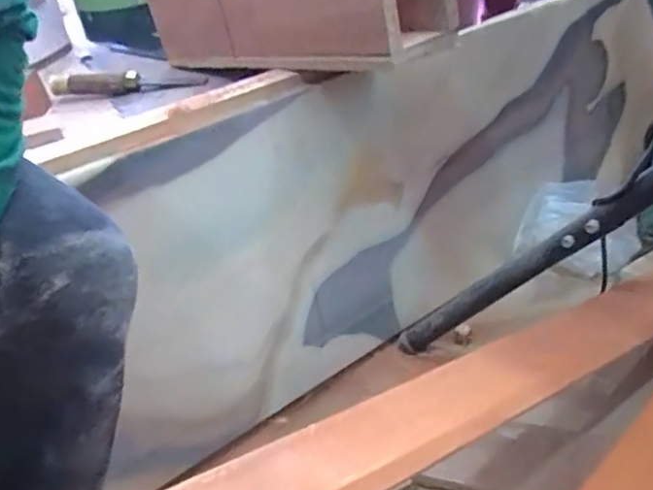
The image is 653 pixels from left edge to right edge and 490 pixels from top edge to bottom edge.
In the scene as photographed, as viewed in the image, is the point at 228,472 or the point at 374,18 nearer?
the point at 228,472

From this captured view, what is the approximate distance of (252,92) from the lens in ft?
1.994

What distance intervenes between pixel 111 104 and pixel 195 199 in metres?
0.225

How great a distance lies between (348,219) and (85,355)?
40.5 cm

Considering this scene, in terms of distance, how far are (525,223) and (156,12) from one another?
0.599 m

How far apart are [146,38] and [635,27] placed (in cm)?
77.1

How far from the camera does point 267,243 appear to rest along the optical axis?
0.683 meters

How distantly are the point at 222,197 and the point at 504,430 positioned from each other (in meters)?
0.414

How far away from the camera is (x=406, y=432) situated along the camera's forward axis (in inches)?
18.73

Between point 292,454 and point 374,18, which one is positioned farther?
point 374,18

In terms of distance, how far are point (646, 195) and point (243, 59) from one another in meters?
0.466

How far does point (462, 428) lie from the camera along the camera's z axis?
482 mm

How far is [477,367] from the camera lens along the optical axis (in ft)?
1.845

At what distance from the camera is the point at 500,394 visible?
512 millimetres

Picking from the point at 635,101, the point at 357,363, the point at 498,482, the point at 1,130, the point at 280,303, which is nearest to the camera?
the point at 1,130

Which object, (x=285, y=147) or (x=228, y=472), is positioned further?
(x=285, y=147)

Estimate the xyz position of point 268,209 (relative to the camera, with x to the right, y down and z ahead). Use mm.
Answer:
(-66, -41, 673)

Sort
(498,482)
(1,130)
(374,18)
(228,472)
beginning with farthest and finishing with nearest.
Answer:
(498,482) → (374,18) → (228,472) → (1,130)

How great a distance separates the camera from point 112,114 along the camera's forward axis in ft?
2.521

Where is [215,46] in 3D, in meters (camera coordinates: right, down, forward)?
(-0.136, -0.243, 0.719)

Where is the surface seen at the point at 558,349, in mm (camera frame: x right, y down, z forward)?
(235, 106, 591)

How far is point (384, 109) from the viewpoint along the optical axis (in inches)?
29.34

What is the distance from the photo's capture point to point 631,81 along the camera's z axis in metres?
0.923
